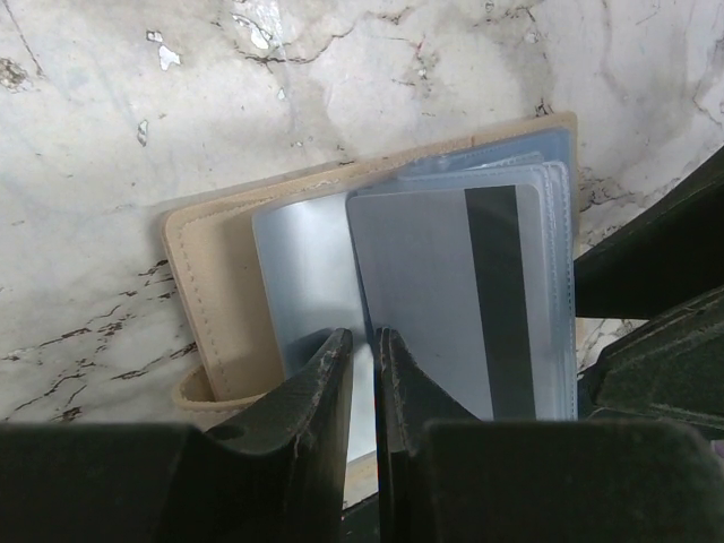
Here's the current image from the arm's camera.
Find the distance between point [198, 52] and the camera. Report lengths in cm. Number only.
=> 11.9
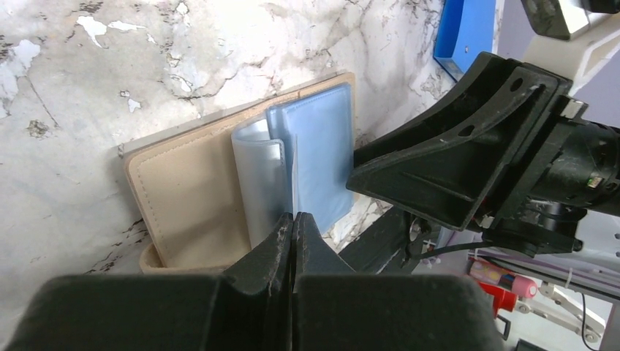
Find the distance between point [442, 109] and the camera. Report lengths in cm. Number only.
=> 21.7
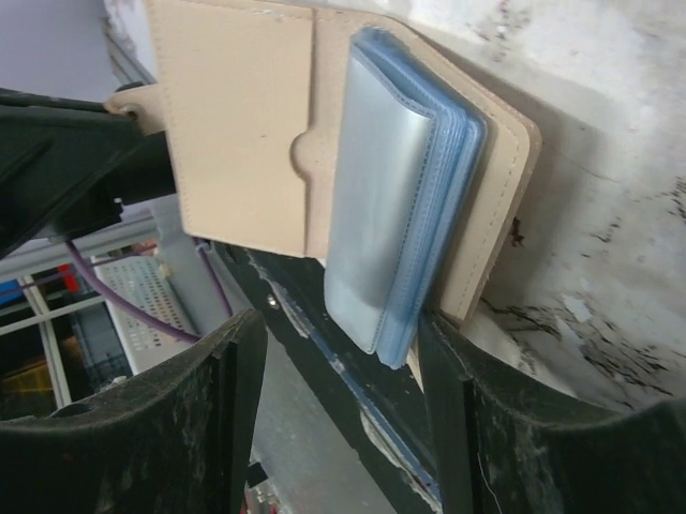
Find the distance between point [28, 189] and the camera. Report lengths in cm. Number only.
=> 20.3
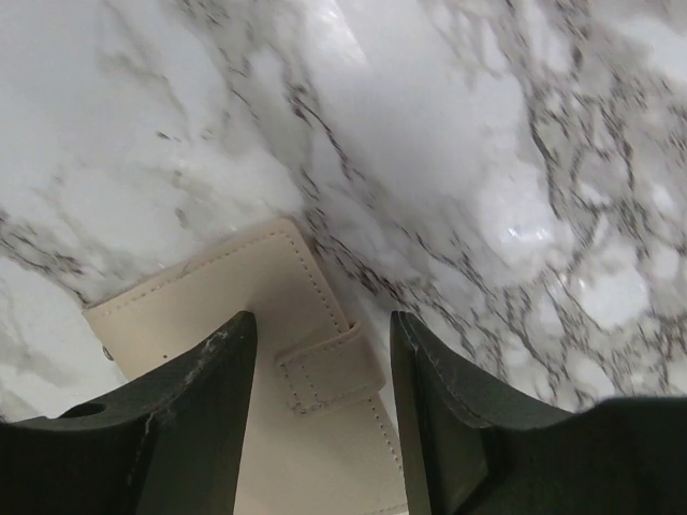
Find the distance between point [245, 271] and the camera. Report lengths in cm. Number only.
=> 15.1
